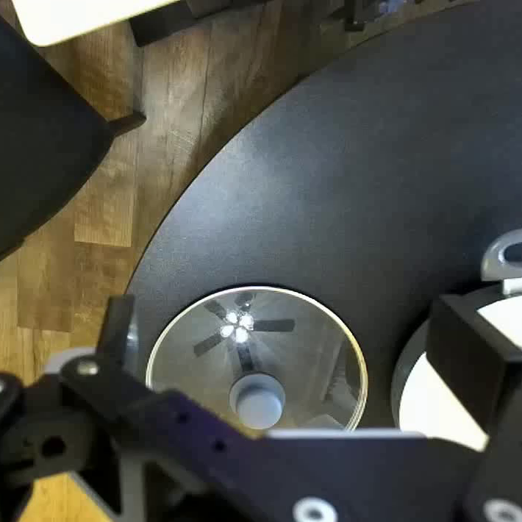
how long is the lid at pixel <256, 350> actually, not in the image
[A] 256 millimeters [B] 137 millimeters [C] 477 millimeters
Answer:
A
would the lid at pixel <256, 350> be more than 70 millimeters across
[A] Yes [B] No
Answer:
A
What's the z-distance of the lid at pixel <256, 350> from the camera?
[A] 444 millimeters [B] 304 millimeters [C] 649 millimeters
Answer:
C
